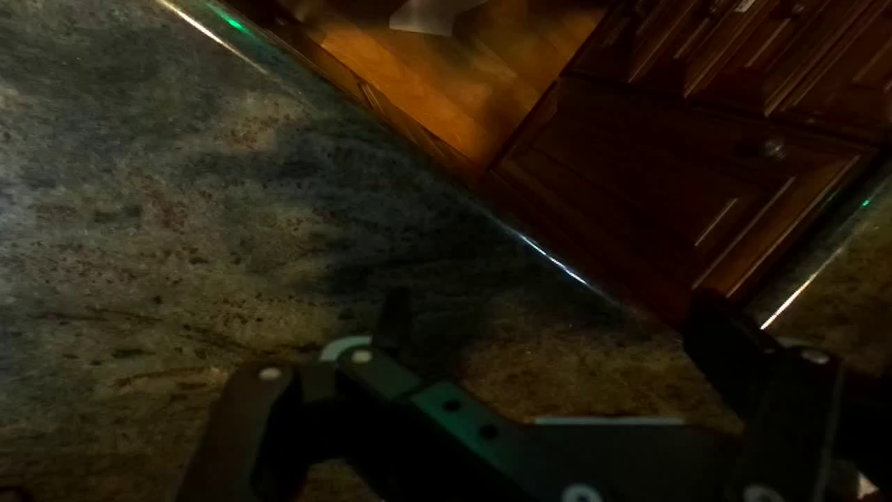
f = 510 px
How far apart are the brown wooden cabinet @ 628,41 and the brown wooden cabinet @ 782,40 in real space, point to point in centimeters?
40.4 centimeters.
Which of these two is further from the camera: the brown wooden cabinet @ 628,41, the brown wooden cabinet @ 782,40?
The brown wooden cabinet @ 628,41.
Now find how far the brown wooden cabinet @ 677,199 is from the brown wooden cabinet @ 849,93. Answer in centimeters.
21.3 centimeters.
